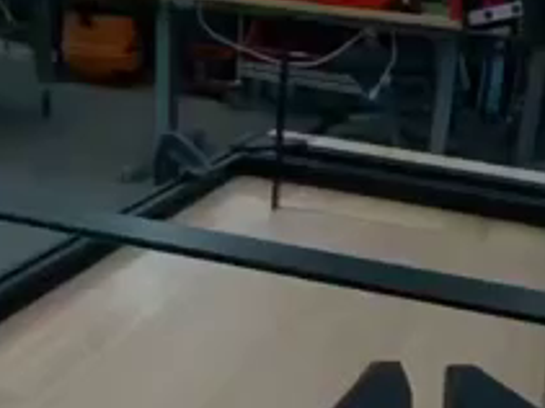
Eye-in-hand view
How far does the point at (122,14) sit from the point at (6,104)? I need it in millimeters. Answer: 877
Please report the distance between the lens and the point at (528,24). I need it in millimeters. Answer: 539
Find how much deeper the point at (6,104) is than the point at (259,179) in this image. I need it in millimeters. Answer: 4089
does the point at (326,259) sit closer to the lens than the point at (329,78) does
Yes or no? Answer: yes
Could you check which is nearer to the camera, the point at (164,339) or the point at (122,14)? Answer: point at (164,339)
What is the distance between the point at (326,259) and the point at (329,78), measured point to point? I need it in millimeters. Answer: 3744
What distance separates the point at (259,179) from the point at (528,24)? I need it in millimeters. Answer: 347
